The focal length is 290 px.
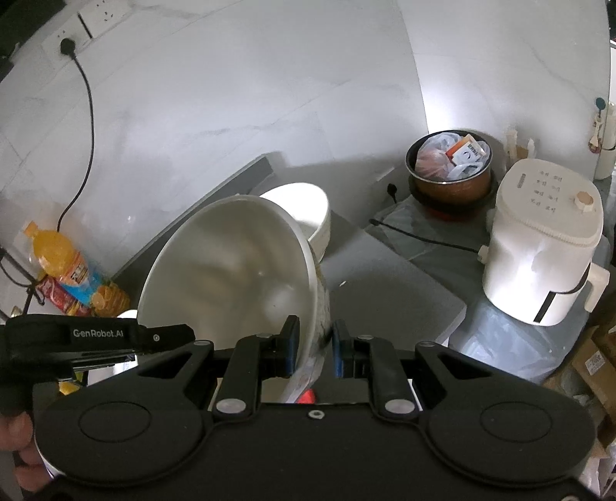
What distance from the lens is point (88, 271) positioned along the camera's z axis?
412 millimetres

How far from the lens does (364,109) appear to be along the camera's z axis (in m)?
0.682

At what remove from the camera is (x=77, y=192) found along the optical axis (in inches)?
15.41

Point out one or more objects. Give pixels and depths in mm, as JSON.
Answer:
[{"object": "white appliance", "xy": [543, 246], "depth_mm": 305}, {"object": "brown pot", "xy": [450, 169], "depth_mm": 597}]

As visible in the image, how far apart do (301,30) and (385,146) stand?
0.425 meters

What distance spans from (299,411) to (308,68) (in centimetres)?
66.1

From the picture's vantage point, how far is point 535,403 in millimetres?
45

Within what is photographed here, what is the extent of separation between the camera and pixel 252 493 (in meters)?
0.032

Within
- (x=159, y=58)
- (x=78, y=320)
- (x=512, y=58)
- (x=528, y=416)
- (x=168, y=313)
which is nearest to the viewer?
(x=528, y=416)

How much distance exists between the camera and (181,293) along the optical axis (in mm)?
177

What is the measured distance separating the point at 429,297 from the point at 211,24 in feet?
1.930

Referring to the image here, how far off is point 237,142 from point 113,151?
25.9 centimetres

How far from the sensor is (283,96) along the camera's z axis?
0.548 m

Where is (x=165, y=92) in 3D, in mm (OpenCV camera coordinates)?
(-277, -297, 409)

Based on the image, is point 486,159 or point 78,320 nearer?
point 78,320

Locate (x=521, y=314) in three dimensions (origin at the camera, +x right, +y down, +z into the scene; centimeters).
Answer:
(38.8, 11.6, 42.4)

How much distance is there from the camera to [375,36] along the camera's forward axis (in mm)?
575

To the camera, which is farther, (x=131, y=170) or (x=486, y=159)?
(x=486, y=159)
